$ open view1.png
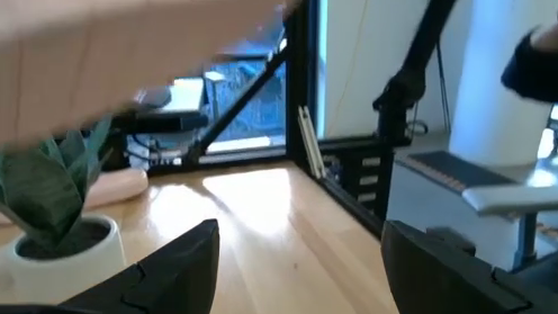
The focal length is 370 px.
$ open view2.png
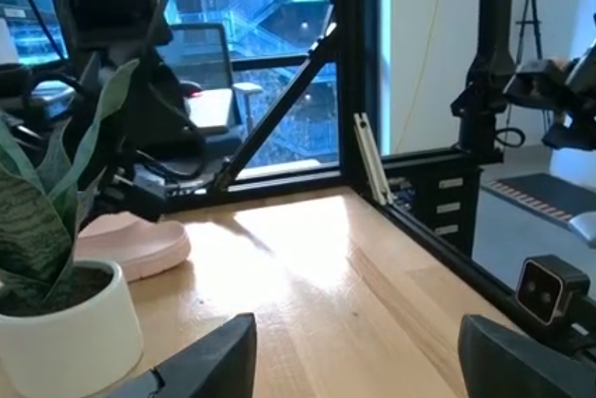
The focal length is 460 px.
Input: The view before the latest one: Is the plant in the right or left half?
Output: Left.
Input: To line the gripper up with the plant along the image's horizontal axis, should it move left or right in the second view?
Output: Left.
